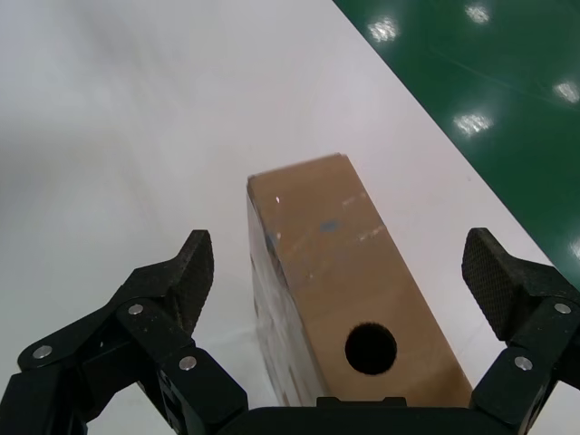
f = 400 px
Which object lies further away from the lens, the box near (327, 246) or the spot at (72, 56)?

the spot at (72, 56)

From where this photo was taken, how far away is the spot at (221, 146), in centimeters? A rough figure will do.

49 cm

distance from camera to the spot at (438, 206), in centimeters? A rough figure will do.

45 cm

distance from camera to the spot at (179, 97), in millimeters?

535 mm

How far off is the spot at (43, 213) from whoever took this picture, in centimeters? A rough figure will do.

45 cm

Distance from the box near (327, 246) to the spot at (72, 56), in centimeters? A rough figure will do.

56 cm

